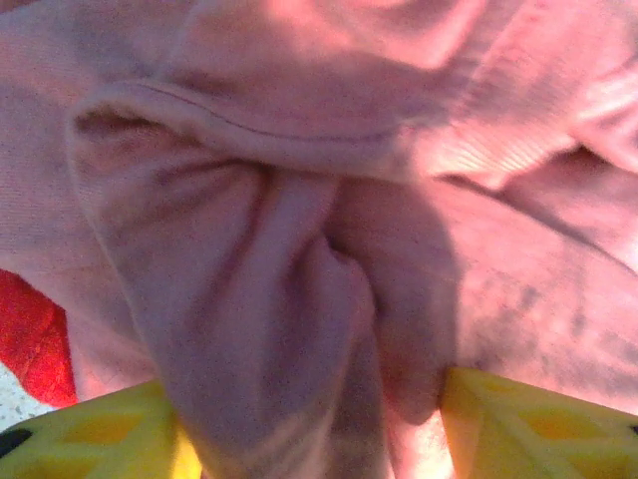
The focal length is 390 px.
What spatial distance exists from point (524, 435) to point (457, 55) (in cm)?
6.9

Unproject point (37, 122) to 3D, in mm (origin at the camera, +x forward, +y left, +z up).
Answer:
(81, 59, 25)

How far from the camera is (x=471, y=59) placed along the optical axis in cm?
7.6

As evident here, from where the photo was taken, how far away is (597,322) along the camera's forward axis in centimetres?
8.4

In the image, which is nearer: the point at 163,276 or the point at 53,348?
the point at 163,276

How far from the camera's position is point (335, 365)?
73 mm

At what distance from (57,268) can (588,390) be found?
11.8cm

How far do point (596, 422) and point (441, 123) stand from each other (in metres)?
0.058

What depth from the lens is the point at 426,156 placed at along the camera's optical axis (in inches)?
2.90

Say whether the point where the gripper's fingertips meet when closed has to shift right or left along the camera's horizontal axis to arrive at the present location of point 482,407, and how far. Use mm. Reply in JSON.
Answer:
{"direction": "right", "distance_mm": 29}

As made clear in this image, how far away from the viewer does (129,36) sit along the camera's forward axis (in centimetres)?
7.7

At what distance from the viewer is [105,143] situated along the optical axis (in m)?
0.072

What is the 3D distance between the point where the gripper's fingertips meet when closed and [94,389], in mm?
57

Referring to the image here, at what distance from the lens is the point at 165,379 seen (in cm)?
6.9

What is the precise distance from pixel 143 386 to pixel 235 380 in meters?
0.024

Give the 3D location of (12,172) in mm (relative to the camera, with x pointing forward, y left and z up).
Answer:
(81, 65, 15)

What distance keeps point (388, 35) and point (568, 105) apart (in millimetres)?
39

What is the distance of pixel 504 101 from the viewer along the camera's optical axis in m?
0.076

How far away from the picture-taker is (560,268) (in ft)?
0.278

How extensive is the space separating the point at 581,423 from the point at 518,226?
3.9 cm

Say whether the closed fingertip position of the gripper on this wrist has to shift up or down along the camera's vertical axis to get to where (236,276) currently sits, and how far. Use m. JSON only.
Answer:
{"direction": "up", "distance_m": 0.028}

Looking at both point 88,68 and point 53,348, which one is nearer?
point 88,68

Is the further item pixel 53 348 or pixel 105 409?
pixel 53 348

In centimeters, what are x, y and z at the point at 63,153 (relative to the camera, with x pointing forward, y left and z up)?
(8.0, 5.3, 1.9)

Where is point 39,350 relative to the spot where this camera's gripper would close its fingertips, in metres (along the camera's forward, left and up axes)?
(0.010, 0.076, 0.006)
